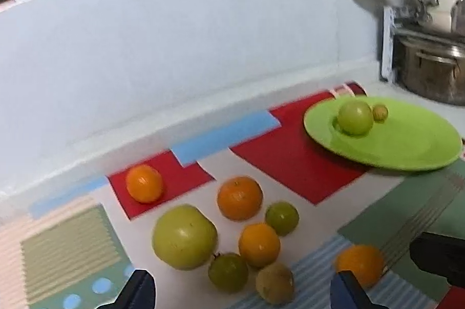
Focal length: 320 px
From the camera, how far is the green plate? Give it in centimeters. Just the number. 37.5
Between the steel pot at 443,73 and the brownish-green fruit at 227,269, which is further from where the shot was taken? steel pot
In the real world, how wide is the brownish-green fruit at 227,269? Give it in centimeters. Just the number. 2.9
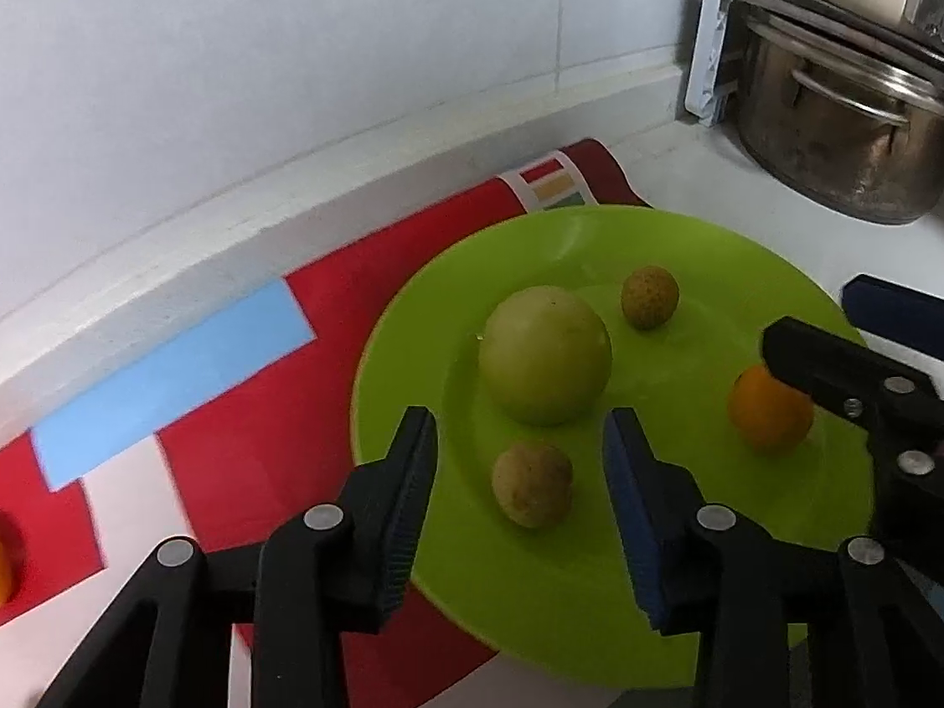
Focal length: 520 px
From the camera, how far is the brownish-green fruit at 546,358? Give it in centimeters. Just the number. 17.2
Between the steel pot at 867,138 and the green plate, which is further from where the shot was taken? steel pot
